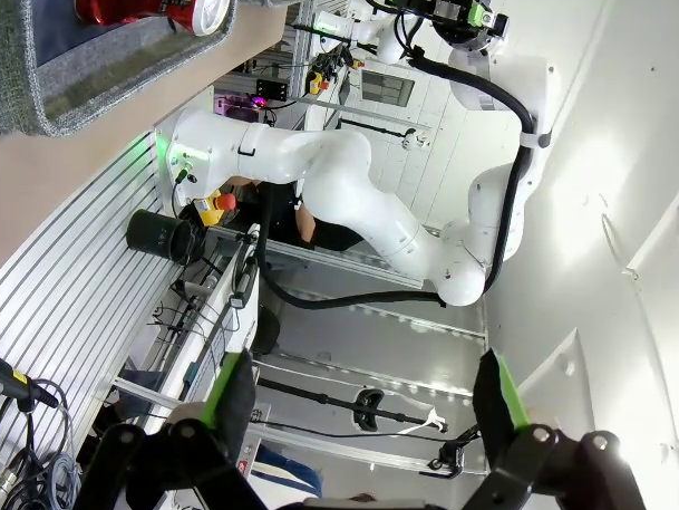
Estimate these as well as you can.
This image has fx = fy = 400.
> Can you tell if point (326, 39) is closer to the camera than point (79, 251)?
No
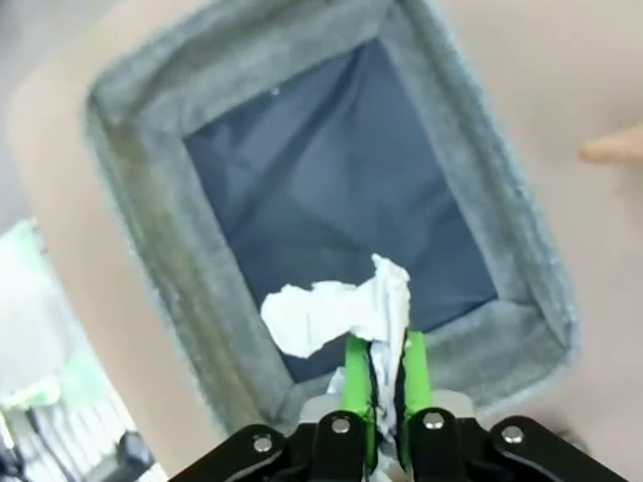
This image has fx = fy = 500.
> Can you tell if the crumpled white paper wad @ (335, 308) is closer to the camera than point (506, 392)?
Yes
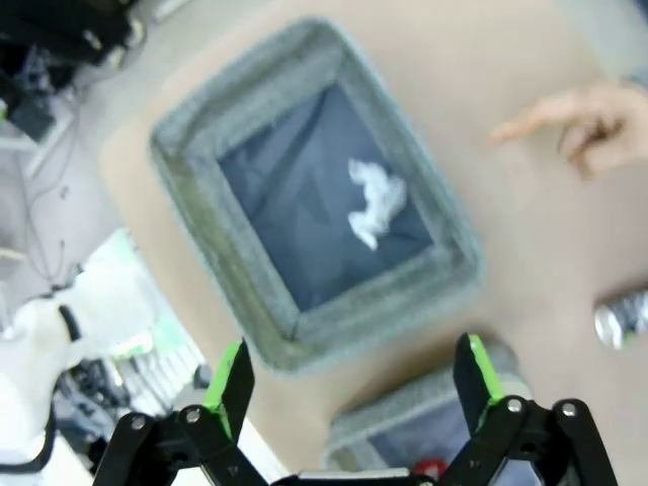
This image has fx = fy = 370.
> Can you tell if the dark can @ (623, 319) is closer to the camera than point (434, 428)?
Yes
